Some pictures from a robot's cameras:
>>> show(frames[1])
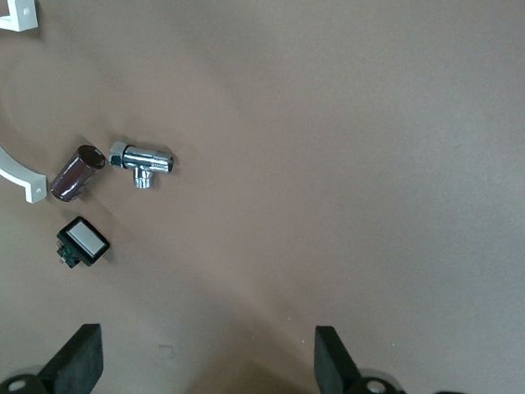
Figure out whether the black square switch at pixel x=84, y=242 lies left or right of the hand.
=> Should be left.
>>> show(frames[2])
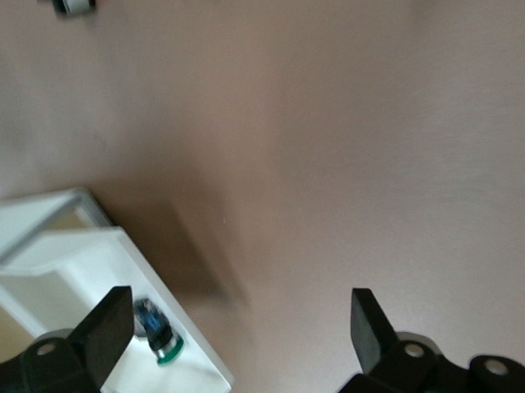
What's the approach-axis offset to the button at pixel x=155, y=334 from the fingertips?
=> Around 249 mm to go.
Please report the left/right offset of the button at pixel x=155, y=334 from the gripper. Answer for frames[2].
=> Close to 117 mm left.
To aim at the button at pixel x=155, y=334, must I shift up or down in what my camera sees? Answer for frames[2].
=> Head down to aim at the button at pixel x=155, y=334.
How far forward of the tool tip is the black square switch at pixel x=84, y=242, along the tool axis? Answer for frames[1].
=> 232 mm ahead.
